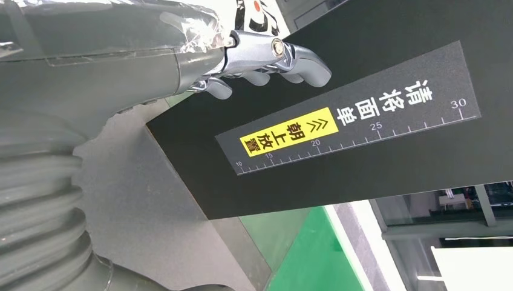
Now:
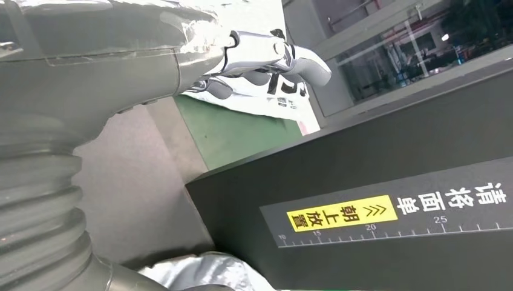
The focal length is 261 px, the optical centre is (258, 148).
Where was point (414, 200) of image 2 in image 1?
[351, 110]
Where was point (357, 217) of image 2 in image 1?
[302, 134]
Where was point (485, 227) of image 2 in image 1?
[415, 127]
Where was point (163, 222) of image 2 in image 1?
[124, 158]
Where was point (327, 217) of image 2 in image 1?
[276, 138]
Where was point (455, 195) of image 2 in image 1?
[388, 98]
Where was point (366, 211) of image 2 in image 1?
[310, 126]
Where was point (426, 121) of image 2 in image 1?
[358, 21]
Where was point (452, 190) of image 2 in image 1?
[384, 94]
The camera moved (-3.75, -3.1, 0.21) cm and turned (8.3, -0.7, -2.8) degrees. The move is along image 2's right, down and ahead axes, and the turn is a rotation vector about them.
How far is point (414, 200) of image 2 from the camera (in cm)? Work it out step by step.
Match in image 1: (351, 110)
Lens distortion: small
Corrected for the turn = (351, 110) rotated by (-8.3, 0.7, 2.8) degrees = (355, 153)
Disparity in x = 355 - 414 = -59 px
Pixels from centre = 355 - 258 = 97 px
Depth = (focal length · move right - pixels from centre · move ahead) / disparity = (261 · (-3.75) - 97 · 0.21) / (-59) = (-978.75 - 20.37) / (-59) = -999.12 / (-59) = 16.9 cm
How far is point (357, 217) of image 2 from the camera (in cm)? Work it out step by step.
Match in image 1: (302, 134)
Lens distortion: small
Corrected for the turn = (302, 134) rotated by (-8.3, 0.7, 2.8) degrees = (305, 174)
Disparity in x = 305 - 357 = -52 px
Pixels from centre = 305 - 258 = 47 px
Depth = (focal length · move right - pixels from centre · move ahead) / disparity = (261 · (-3.75) - 47 · 0.21) / (-52) = (-978.75 - 9.87) / (-52) = -988.62 / (-52) = 19.0 cm
